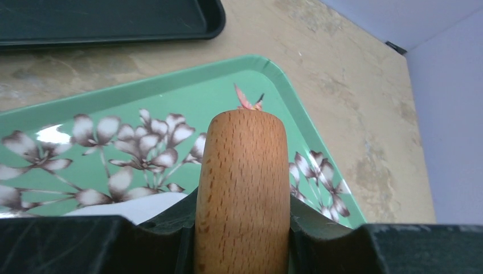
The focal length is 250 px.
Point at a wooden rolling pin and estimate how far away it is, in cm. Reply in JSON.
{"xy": [242, 225], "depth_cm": 8.1}
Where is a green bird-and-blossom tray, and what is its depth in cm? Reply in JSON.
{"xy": [101, 148], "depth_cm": 20.0}
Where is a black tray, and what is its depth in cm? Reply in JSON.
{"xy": [41, 23], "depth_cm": 20.8}
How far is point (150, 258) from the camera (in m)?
0.047
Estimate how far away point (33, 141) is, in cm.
18.1
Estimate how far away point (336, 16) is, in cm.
44.5
